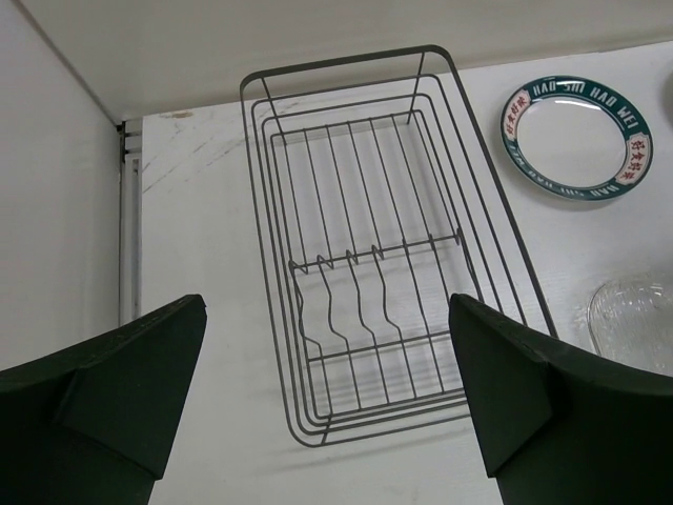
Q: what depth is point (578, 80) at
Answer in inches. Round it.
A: 23 inches.
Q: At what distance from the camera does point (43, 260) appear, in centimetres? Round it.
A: 41 centimetres.
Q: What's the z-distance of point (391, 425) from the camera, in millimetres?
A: 442 millimetres.
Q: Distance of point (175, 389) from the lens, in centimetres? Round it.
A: 12 centimetres.
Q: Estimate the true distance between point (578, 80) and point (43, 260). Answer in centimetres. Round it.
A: 70 centimetres.
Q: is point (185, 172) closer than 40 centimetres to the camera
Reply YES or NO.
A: NO.
